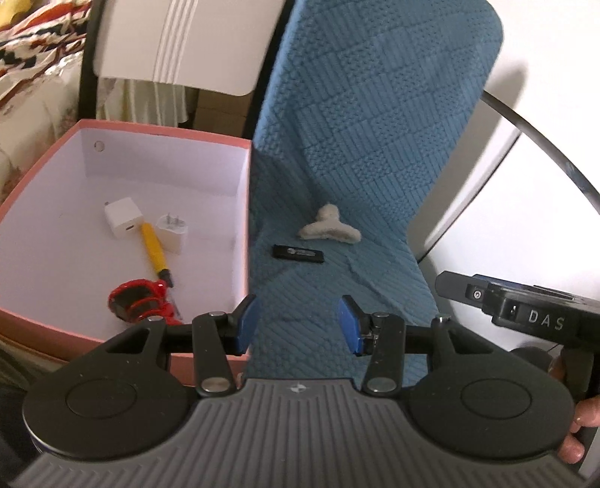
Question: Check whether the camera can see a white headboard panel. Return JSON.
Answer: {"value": true}

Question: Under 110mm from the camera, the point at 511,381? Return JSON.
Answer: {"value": true}

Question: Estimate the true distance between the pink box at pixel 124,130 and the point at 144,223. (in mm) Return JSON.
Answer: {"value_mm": 159}

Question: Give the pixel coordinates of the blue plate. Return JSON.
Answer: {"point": null}

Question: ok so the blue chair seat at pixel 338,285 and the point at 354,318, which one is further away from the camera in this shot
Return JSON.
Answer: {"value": "blue chair seat at pixel 338,285"}

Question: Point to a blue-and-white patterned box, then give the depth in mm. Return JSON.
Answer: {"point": null, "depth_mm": null}

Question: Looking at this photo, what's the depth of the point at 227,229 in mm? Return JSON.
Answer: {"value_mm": 441}

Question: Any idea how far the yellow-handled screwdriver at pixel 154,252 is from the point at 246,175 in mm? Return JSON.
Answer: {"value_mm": 164}

